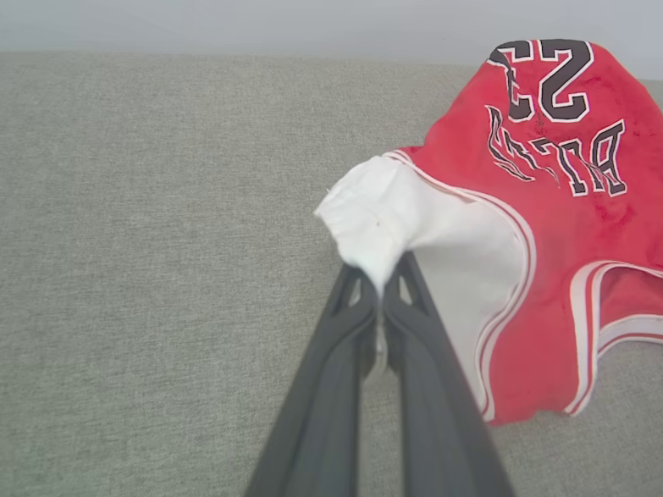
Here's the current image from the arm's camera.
- Pick the nearer of pixel (13, 415) and pixel (187, 212).
- pixel (13, 415)
- Pick the nearer of pixel (652, 281) and pixel (238, 70).
- pixel (652, 281)
- Pick the nearer of pixel (599, 113) and pixel (604, 297).
- pixel (604, 297)
- Tell me the distance between pixel (238, 70) and pixel (652, 281).
- ~368 mm
- does pixel (597, 84) sit further than 200 mm away from the lens
Return a boolean.
- true
- How far does pixel (13, 415) sit from pixel (597, 84)?
- ~435 mm
- If you stretched a string from pixel (599, 113) straight to pixel (187, 212), how long would it be?
- ~328 mm
